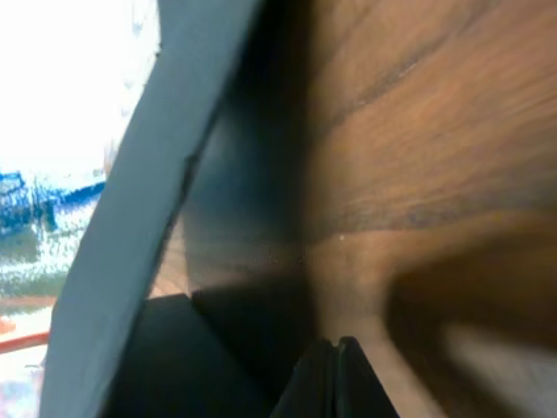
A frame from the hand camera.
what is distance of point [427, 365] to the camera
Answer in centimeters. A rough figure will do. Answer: 8 centimeters
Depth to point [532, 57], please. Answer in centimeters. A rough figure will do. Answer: 6 centimeters
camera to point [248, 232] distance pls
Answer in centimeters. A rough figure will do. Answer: 18 centimeters
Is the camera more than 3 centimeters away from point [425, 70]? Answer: yes
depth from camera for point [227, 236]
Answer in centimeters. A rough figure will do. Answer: 21 centimeters
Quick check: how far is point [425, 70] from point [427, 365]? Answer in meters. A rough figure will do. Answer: 0.06 meters
